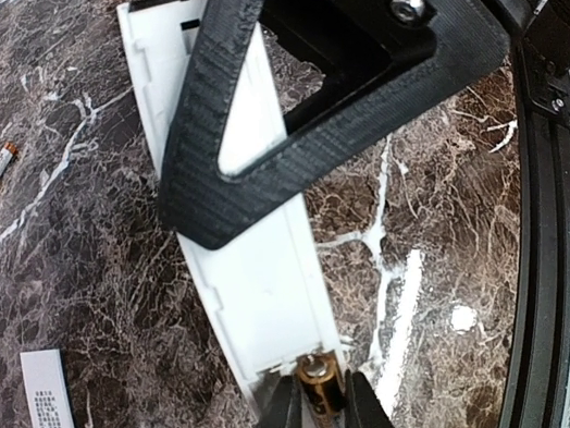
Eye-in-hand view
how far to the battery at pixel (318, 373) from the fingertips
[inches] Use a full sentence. The gap between the jaw tips and the battery at pixel (318, 373) is about 0.4 inches.
